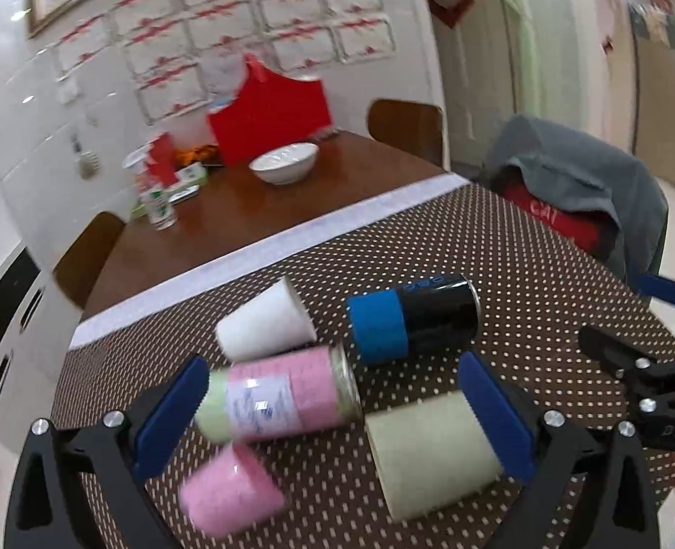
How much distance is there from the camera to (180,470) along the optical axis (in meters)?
0.22

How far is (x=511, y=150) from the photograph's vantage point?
0.61 metres

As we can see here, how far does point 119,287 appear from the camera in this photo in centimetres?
51.3

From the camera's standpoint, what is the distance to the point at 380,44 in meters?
1.03

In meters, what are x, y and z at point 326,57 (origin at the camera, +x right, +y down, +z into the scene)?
(-0.040, -0.883, 1.005)

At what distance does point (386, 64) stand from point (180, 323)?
4.275ft

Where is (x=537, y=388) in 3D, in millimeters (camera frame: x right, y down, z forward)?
(181, 104, 217)

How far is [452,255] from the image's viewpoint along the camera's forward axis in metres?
0.38

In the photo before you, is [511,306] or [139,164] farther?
[139,164]

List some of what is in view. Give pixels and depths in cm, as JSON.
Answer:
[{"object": "small pink cup", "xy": [230, 495], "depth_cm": 15.4}, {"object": "pale green cup", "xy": [428, 460], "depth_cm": 14.2}, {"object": "blue-and-black can", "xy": [415, 317], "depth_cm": 24.3}, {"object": "dotted brown tablecloth", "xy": [550, 293], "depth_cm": 28.7}, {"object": "white paper cup", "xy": [265, 325], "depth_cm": 27.4}, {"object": "pink-and-green labelled cup", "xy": [279, 393], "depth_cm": 20.9}]

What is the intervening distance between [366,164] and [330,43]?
29.32 inches

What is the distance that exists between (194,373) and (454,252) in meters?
0.36

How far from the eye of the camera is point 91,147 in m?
0.84

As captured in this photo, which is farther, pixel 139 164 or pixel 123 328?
pixel 139 164

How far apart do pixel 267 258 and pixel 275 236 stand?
5.9 centimetres

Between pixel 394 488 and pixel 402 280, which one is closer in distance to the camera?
pixel 394 488

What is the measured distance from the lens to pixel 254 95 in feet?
2.76

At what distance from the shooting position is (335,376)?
0.691 ft
